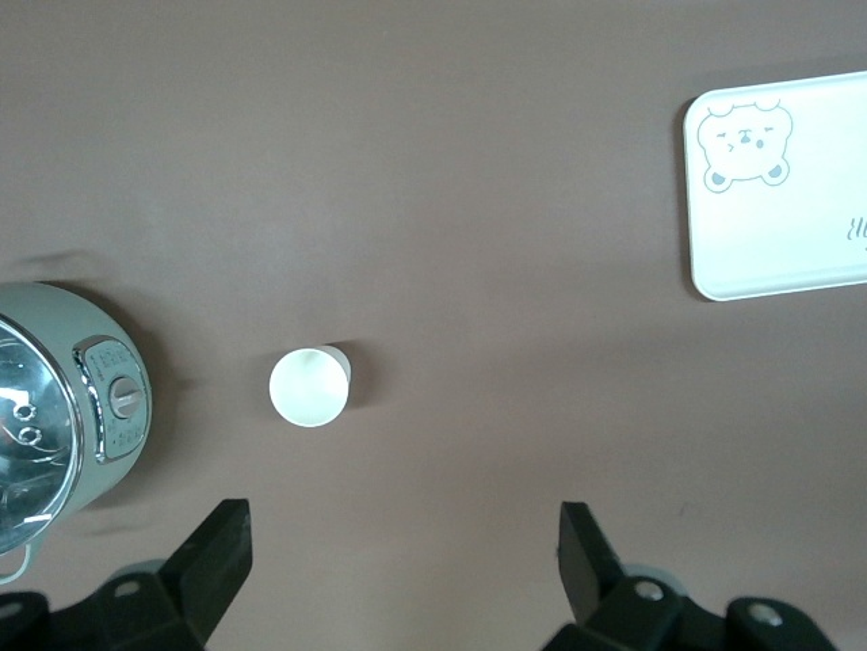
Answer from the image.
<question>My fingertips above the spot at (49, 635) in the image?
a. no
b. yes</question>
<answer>b. yes</answer>
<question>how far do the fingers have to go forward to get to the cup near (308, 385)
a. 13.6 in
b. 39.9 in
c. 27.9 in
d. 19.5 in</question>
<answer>a. 13.6 in</answer>
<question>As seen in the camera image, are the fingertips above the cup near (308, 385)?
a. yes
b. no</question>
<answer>b. no</answer>
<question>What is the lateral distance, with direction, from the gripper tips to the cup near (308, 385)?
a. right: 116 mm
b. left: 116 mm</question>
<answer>b. left: 116 mm</answer>
